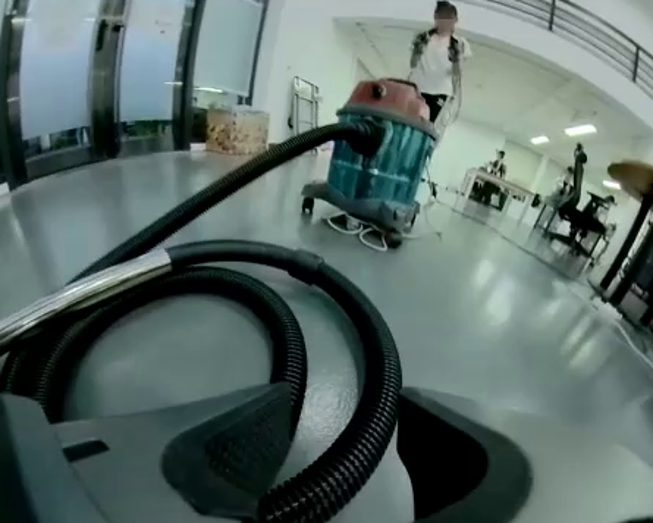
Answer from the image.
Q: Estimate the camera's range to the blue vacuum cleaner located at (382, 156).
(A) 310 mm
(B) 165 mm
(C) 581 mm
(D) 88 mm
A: C
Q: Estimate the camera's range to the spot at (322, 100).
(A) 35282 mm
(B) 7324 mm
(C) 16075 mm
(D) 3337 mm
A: D
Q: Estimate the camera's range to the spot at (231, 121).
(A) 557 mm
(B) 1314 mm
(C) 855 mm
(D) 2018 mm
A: D
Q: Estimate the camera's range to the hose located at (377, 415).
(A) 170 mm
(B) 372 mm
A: A
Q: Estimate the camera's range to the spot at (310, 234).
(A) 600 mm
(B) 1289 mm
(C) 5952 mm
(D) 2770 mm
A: A
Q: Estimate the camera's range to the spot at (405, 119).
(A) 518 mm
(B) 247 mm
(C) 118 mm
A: A
